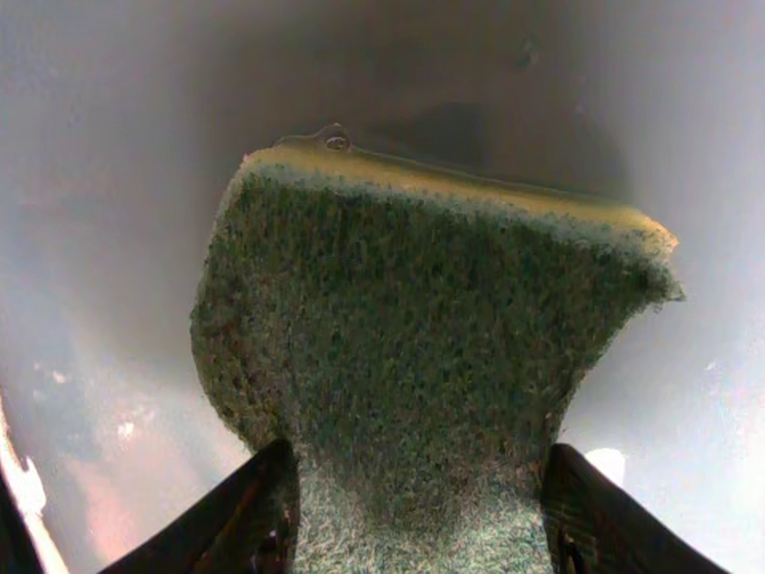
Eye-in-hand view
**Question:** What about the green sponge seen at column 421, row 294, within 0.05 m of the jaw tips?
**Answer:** yes

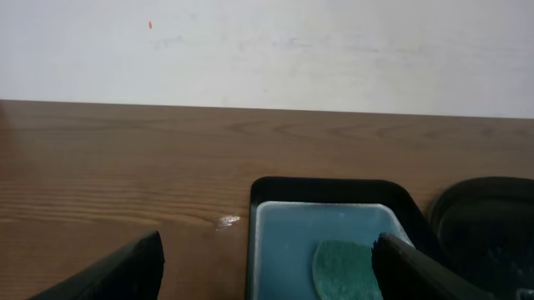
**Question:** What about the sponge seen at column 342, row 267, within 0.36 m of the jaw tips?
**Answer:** yes

